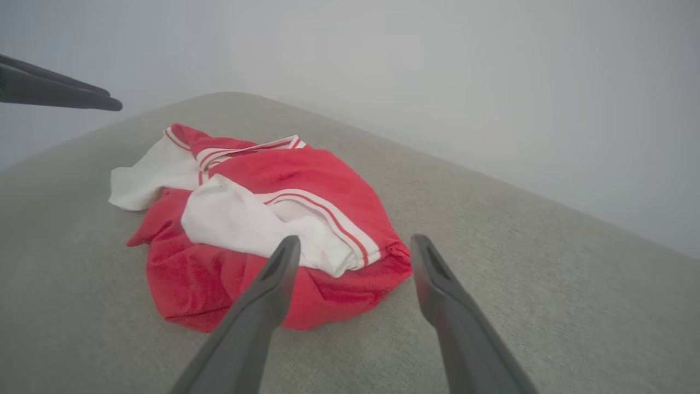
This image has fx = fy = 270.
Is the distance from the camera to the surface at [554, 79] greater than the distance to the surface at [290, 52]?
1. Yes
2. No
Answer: 2.
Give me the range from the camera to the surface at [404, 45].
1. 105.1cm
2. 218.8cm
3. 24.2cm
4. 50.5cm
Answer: 4.
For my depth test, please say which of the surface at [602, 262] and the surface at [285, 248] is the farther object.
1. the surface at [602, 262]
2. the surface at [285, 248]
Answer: 1.
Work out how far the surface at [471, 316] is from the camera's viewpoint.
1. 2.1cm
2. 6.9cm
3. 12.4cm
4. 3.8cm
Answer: 2.
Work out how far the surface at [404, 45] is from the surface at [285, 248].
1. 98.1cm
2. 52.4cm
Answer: 2.
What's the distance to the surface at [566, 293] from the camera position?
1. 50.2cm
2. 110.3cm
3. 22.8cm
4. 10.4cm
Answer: 3.
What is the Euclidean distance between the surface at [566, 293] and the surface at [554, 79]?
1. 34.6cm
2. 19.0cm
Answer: 1.
